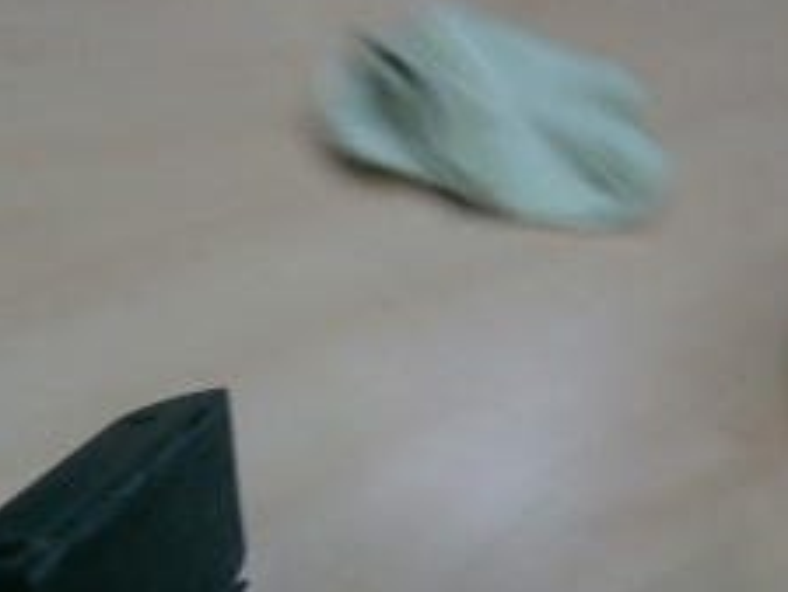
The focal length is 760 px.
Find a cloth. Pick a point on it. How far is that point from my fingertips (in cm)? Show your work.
Where the fingertips would meet: pixel (572, 454), depth ~ 11.4 cm
Cloth: pixel (467, 106), depth ~ 22.9 cm
Ahead = object depth - fingertip depth = 22.9 - 11.4 = 11.5 cm
Right of the fingertips ~ -2.2 cm
Down from the fingertips ~ -9.7 cm
Distance = sqrt(ahead**2 + right**2 + down**2) = sqrt(11.5**2 + (-2.2)**2 + (-9.7)**2) = 15.2 cm
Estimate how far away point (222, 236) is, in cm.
19.8
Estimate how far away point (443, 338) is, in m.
0.188
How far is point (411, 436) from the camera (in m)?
0.166
